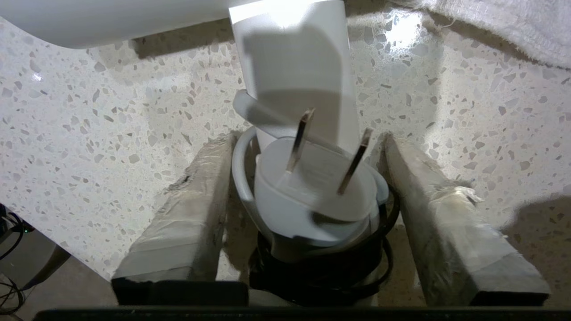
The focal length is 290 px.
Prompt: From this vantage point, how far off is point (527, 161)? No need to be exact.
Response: 14 cm

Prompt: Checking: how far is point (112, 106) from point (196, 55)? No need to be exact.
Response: 5 cm

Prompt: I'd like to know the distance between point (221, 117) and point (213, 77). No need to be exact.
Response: 2 cm

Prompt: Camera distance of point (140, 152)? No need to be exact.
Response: 16 cm

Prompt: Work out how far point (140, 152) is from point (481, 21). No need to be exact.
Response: 17 cm

